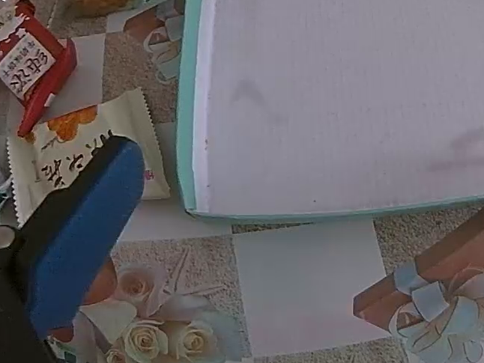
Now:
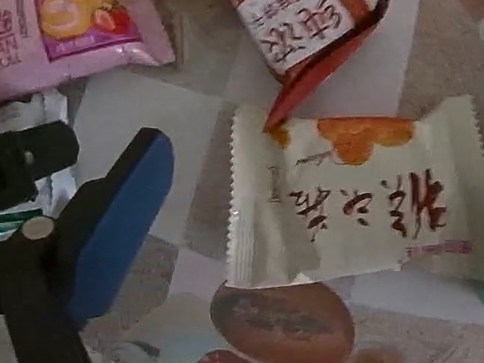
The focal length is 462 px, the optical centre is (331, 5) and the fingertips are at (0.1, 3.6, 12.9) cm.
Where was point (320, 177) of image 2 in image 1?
[54, 154]
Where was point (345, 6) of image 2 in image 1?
[49, 50]
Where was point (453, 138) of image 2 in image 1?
[131, 114]
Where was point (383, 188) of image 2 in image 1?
[87, 148]
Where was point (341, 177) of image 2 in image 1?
[65, 149]
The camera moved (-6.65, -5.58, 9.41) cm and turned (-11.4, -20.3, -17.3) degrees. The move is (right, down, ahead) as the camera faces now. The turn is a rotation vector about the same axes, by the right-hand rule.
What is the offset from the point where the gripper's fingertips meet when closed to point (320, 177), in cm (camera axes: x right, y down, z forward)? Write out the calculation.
Match in image 1: (54, 154)
Lens distortion: large, but it mostly cancels out here
With the camera's turn undone = (54, 154) rotated by (11.4, 20.3, 17.3) degrees = (234, -7)
Shift in y = -7 - 177 = -184 px
Pixels from centre = -7 - 5 = -12 px
Depth = (focal length * move down - pixels from centre * move ahead) / shift = (462 * (-5.58) - (-12) * 9.41) / (-184) = (-2577.96 - (-112.92)) / (-184) = -2465.04 / (-184) = 13.4 cm
Right of the camera ≈ -0.3 cm
Down from the camera ≈ 5.3 cm
Offset = (right, down, depth) - fingertips = (-0.3, 5.3, 13.4) - (0.1, 3.6, 12.9) = (-0.4, 1.7, 0.5) cm
Between the fingers? maybe
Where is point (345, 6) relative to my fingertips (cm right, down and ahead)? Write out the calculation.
Match in image 1: (49, 50)
Lens distortion: large, but it mostly cancels out here
With the camera's turn undone = (49, 50) rotated by (11.4, 20.3, 17.3) degrees = (249, -95)
Shift in y = -95 - 6 = -101 px
Pixels from centre = -95 - 5 = -100 px
Depth = (focal length * move down - pixels from centre * move ahead) / shift = (462 * (-5.58) - (-100) * 9.41) / (-101) = (-2577.96 - (-941)) / (-101) = -1636.96 / (-101) = 16.2 cm
Right of the camera = (x - centre x) * depth / focal length = (345 - 331) * 16.2 / 462 = 0.5 cm
Down from the camera = (y - centre y) * depth / focal length = (6 - 5) * 16.2 / 462 = 0.0 cm
Offset = (right, down, depth) - fingertips = (0.5, 0.0, 16.2) - (0.1, 3.6, 12.9) = (0.4, -3.6, 3.3) cm
Between the fingers? no
